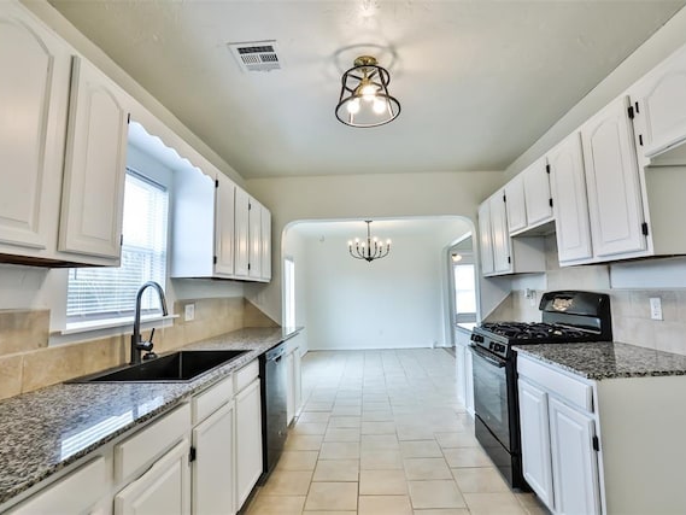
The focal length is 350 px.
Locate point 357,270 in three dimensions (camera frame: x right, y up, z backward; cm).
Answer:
(34, -30, -803)

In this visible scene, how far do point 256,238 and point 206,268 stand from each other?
0.92 m

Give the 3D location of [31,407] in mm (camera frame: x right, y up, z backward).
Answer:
(-1088, -524, -1284)

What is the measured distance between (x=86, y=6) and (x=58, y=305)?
1.38 meters

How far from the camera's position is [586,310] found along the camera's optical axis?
2.47m

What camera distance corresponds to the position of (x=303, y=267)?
788 centimetres

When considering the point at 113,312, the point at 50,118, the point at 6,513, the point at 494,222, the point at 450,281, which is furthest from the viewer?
the point at 450,281

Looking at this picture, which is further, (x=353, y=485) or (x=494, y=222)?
(x=494, y=222)

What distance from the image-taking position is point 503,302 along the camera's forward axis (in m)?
3.85

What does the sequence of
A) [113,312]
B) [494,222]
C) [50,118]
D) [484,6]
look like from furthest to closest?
[494,222] → [113,312] → [484,6] → [50,118]

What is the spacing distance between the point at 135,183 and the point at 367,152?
77.5 inches

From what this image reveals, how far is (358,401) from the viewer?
4.21 meters

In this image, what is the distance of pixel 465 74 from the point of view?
219 cm

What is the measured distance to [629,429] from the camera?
1.50 m

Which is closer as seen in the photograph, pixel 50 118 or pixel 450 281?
pixel 50 118

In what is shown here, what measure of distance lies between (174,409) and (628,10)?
278 cm

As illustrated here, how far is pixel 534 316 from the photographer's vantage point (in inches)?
132

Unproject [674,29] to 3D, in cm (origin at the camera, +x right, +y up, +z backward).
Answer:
(170, 117, -175)

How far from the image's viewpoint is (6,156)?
1.15m

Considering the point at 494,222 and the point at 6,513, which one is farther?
the point at 494,222

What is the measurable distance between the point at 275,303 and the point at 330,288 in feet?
13.5

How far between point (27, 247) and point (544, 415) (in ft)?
8.06

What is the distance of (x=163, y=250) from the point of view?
8.66 feet
